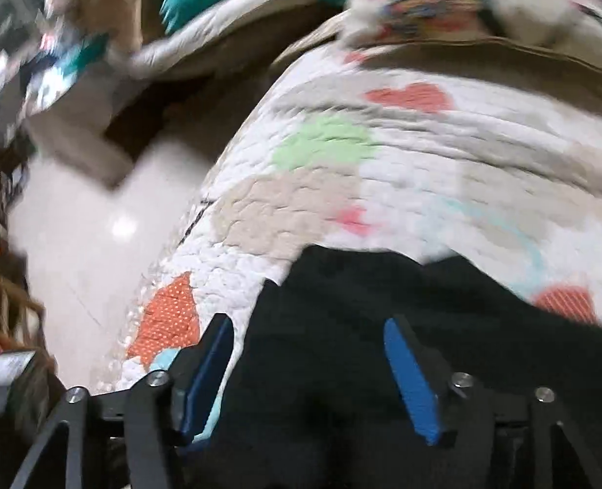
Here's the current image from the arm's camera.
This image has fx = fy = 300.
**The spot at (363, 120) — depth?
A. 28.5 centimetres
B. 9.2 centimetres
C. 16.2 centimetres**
A

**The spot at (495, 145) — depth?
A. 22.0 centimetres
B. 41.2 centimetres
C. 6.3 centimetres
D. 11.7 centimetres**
A

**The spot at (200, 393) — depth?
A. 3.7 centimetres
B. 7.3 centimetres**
B

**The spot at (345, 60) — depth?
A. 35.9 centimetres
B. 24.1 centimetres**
A

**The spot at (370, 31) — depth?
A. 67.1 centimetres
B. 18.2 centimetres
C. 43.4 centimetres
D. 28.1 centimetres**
D

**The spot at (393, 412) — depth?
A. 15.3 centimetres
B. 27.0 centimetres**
A

